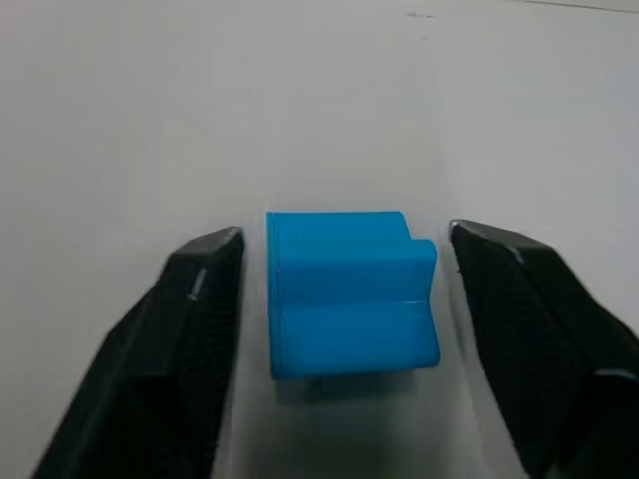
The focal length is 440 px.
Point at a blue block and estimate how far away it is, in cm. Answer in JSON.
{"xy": [349, 293], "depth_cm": 8.3}
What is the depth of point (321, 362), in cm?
7.9
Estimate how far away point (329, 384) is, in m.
0.089
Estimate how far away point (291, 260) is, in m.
0.081
